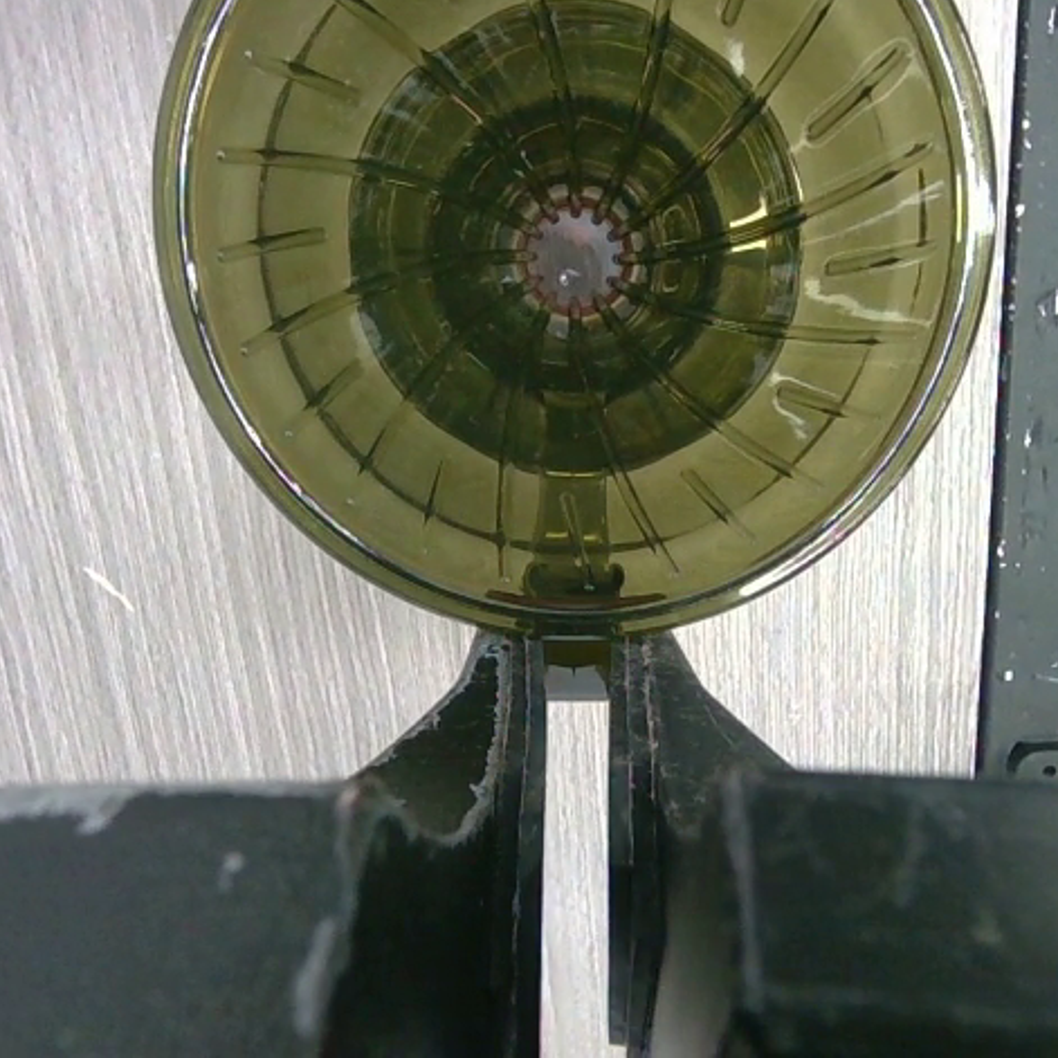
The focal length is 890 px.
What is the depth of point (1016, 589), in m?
0.377
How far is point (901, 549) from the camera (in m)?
0.372
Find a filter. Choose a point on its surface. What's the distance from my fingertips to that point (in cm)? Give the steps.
Where the fingertips would meet: at (584, 631), depth ≈ 14.9 cm
Filter: at (573, 284), depth ≈ 18.2 cm
Ahead = object depth - fingertip depth = 18.2 - 14.9 = 3.3 cm
Right of the fingertips ≈ -0.3 cm
Down from the fingertips ≈ -6.8 cm
Total distance = √(ahead² + right² + down²) = √(3.3² + (-0.3)² + (-6.8)²) = 7.6 cm
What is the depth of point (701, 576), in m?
0.127
